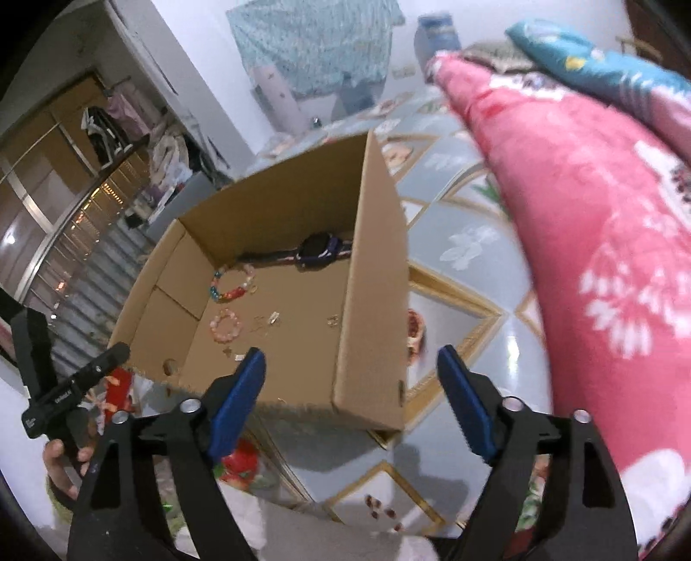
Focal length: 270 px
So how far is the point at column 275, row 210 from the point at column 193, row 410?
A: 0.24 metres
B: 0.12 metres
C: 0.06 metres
A
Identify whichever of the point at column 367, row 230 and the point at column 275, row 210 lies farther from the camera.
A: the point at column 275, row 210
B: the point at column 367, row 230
A
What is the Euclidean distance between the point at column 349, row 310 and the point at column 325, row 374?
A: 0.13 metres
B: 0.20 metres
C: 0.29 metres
A
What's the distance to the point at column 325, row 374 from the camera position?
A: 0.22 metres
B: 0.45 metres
A
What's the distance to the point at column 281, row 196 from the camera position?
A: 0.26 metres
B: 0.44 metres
A
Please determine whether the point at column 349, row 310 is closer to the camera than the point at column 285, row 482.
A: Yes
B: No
A
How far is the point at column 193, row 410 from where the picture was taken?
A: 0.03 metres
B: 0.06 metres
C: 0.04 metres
B
